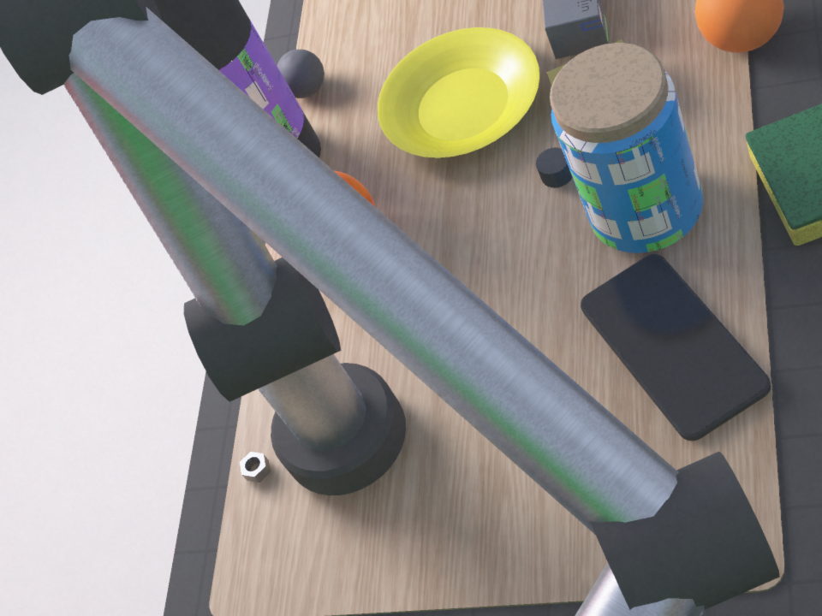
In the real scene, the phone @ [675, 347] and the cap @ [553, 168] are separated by 19 cm, point to point.
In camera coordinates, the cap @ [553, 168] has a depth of 115 cm.
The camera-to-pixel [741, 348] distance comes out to 102 cm.
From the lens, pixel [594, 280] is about 110 cm away.
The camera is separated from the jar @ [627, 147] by 100 cm.
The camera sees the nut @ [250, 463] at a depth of 110 cm.
